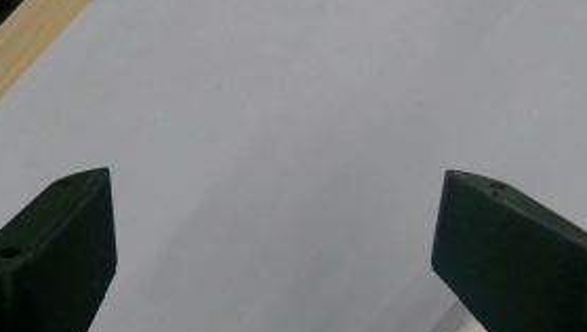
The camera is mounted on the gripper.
1. Under 100 mm from the camera, the spot at 47,242?
(1) Yes (2) No
1
2. From where the camera stands, is the spot at 426,194 or the spot at 215,116 closer?
(1) the spot at 426,194 (2) the spot at 215,116
1
3. From this vantage point, how far off is the spot at 221,57?
(1) 160 mm (2) 264 mm
2
4. What depth would a depth sensor at the camera report for the spot at 333,274?
(1) 200 mm (2) 98 mm (3) 48 mm
1
